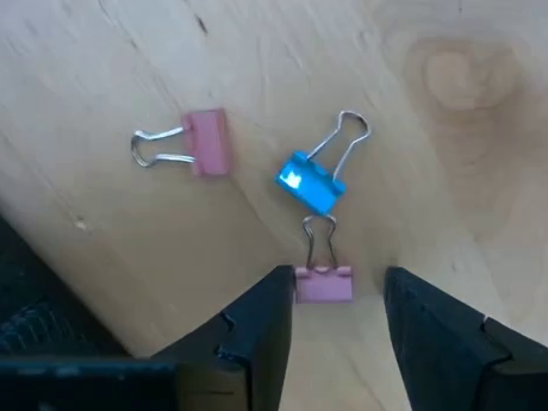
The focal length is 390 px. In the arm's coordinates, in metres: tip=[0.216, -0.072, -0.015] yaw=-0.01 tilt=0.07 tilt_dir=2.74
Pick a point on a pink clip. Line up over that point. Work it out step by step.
Pink clip: pixel (324, 281)
Where the gripper would land: (341, 284)
Offset right in the picture ≈ -0.004 m
Offset up in the picture ≈ 0.005 m
Picture right, in the arm's axes = (cos(yaw), sin(yaw)) = (cos(-0.01), sin(-0.01)) = (1.000, -0.010)
Picture up, in the arm's axes = (-sin(yaw), cos(yaw)) = (0.010, 1.000)
Move = offset right × picture right + offset up × picture up = -0.004 × (1.000, -0.010) + 0.005 × (0.010, 1.000) = (-0.004, 0.005) m
New position = tip + move = (0.216, -0.072) + (-0.004, 0.005) = (0.212, -0.067) m
Distance to move = √((-0.004)² + 0.005²) = 0.006 m
Lined up already (within 0.02 m)? 0.006 < 0.02, so yes
